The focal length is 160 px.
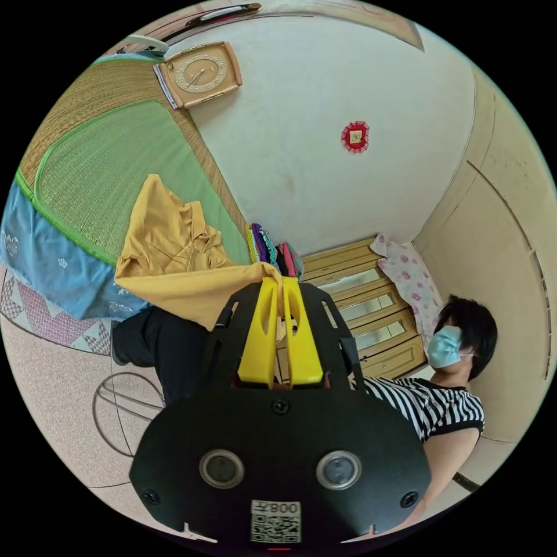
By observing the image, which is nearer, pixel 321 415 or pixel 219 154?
pixel 321 415

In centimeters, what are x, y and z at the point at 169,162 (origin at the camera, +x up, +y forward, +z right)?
(43.6, 40.8, -40.3)

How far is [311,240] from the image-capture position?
1958 millimetres

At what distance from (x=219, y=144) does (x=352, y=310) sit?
6.812 feet

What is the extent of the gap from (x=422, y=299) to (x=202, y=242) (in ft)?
7.687

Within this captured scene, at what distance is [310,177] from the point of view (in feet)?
3.796

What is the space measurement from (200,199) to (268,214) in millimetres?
899

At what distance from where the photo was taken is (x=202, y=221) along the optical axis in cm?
57.7

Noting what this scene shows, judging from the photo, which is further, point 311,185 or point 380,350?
point 380,350

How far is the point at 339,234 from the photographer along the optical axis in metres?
1.950

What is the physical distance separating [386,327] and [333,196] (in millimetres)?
1595

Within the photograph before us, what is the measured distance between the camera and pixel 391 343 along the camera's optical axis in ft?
5.213

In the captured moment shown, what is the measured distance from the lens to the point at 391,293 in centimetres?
180.7

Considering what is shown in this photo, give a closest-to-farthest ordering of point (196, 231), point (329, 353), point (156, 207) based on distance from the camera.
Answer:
point (329, 353)
point (156, 207)
point (196, 231)

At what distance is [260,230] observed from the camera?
1.386 meters

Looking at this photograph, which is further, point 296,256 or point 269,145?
point 296,256

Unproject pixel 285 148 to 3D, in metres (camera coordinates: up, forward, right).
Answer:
(0.920, 0.894, 0.029)

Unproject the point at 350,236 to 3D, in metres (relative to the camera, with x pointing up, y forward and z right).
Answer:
(0.618, 2.026, 0.929)

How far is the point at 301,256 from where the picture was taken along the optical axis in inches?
89.07

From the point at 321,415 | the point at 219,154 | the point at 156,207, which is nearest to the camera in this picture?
the point at 321,415

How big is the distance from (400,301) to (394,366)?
80.3 cm

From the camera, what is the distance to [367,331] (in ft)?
5.695

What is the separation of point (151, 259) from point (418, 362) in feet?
8.070
